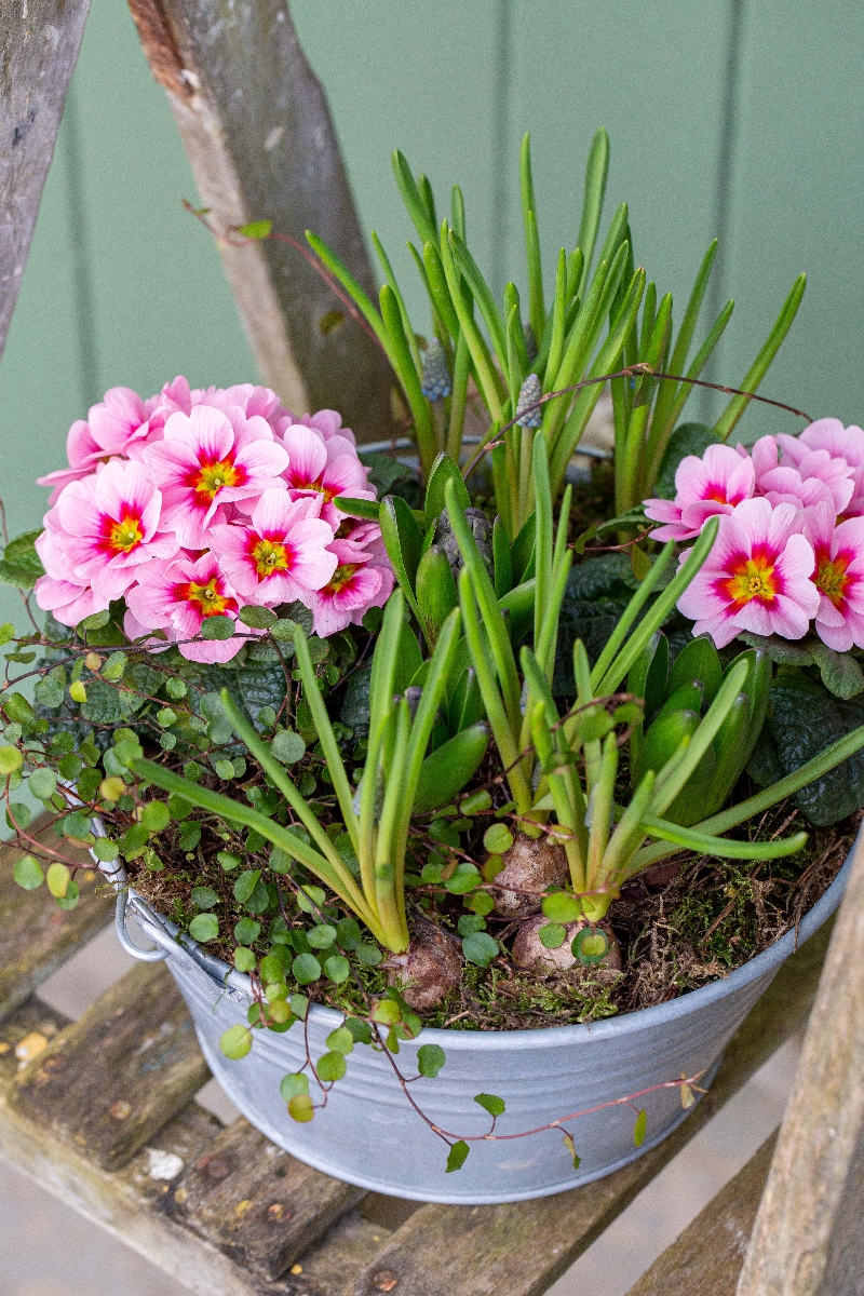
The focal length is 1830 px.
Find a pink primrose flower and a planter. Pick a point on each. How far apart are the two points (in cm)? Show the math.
Pink primrose flower: at (754, 576), depth ≈ 63.9 cm
Planter: at (470, 1068), depth ≈ 59.9 cm
Offset across the image ≈ 19.1 cm
Depth offset = 63.9 − 59.9 = 4.0 cm
Total distance = √(offset across the image² + depth offset²) = √(19.1² + 4.0²) = 19.5 cm
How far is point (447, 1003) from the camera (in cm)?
61.0
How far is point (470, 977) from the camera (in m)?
0.613
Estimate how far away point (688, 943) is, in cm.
61.8
